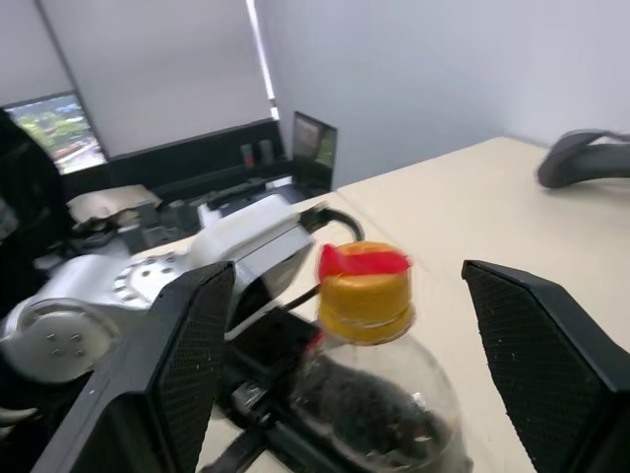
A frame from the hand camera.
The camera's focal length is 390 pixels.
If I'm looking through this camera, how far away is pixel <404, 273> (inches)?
Depth: 4.4 in.
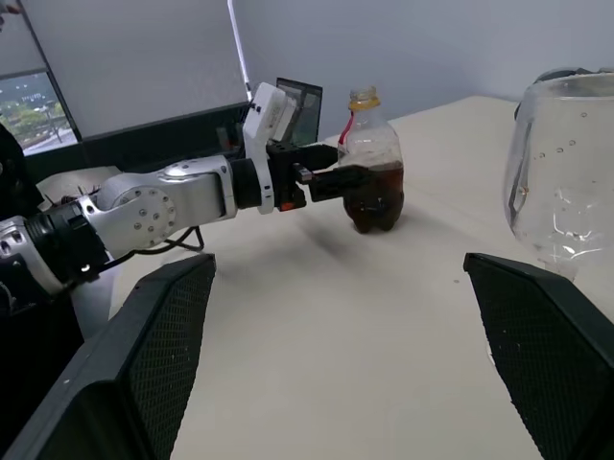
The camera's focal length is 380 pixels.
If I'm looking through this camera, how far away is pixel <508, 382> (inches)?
Depth: 3.3 in.
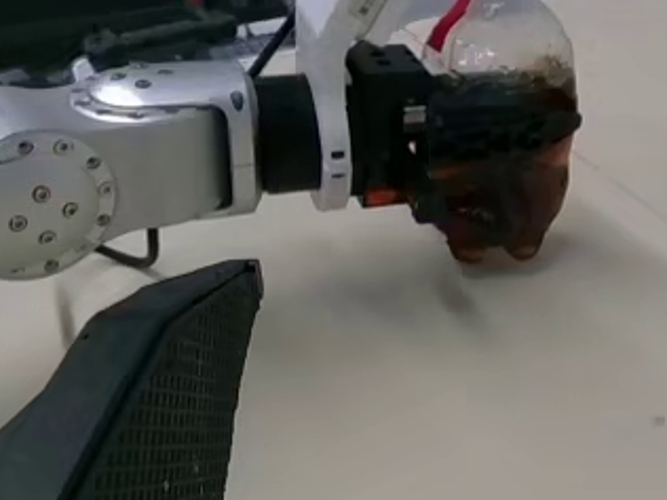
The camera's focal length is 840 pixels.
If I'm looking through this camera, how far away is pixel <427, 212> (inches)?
Depth: 14.3 in.
